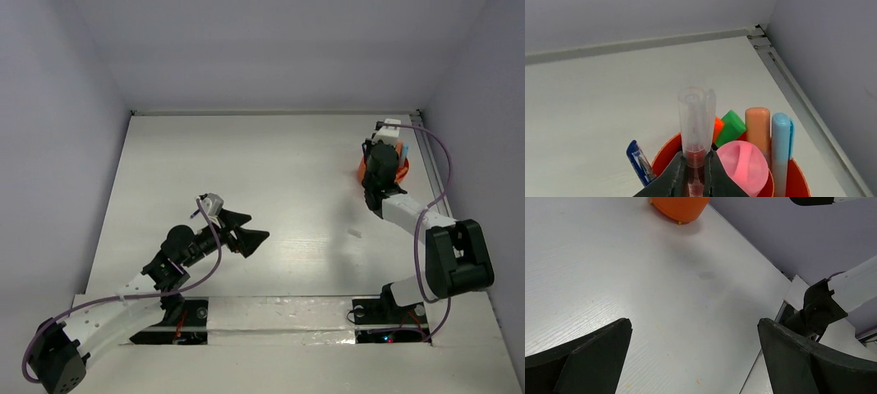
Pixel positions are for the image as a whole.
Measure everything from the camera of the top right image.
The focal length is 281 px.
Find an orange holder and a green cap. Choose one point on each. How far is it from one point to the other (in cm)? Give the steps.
Orange holder: at (795, 179), depth: about 26.8 cm
Green cap: at (732, 125), depth: about 26.3 cm
Gap in the image plane: about 8.1 cm
Depth gap = 26.8 - 26.3 = 0.5 cm
Total distance = sqrt(gap in the image plane^2 + depth gap^2) = sqrt(8.1^2 + 0.5^2) = 8.1 cm
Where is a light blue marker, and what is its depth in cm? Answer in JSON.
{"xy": [781, 145], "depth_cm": 25.2}
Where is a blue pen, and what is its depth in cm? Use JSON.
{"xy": [638, 159], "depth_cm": 22.4}
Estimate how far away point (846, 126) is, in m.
0.424
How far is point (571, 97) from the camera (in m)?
0.390
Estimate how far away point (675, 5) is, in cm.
46.9
